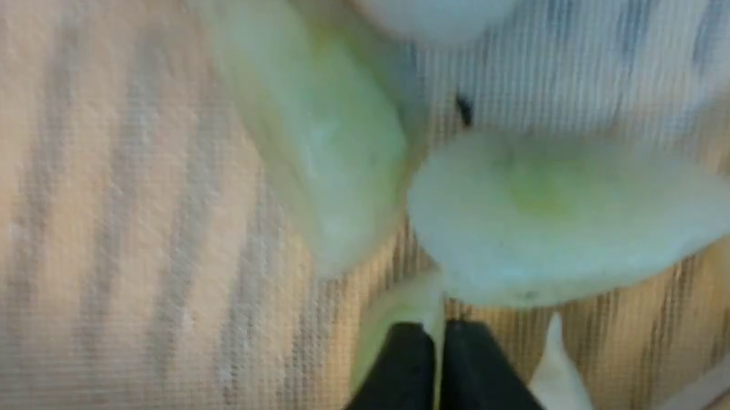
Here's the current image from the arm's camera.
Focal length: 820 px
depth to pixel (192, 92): 7 in
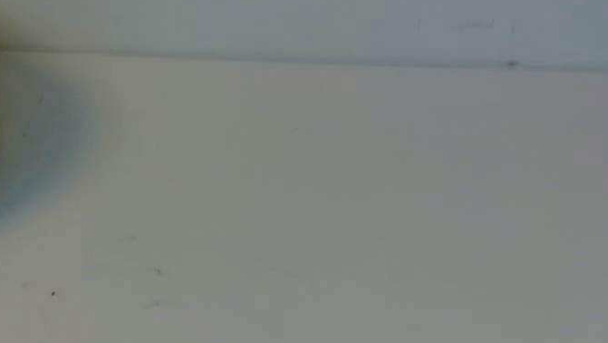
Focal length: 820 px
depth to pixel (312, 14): 22 in
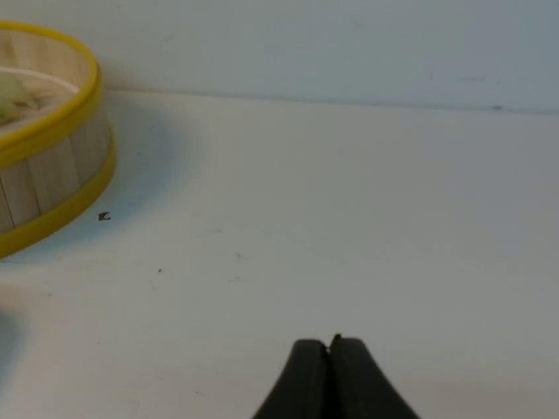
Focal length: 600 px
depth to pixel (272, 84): 22 in
